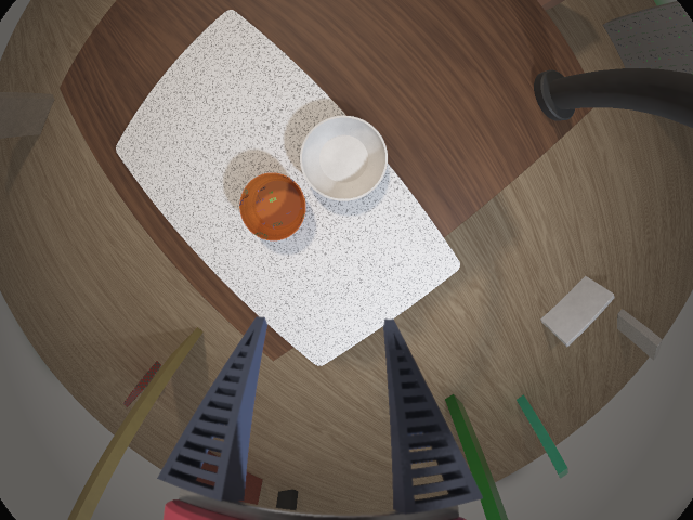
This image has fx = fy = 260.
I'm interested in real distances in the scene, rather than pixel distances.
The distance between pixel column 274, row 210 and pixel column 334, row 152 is 11 cm.
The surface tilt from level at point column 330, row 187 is 50°.
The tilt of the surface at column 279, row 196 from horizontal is 0°.
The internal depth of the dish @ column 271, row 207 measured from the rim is 3 cm.
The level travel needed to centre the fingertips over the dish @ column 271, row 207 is 8 cm.
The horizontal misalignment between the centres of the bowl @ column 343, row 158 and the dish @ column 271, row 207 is 11 cm.
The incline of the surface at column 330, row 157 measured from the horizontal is 0°.
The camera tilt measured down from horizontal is 70°.
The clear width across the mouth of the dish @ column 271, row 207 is 9 cm.
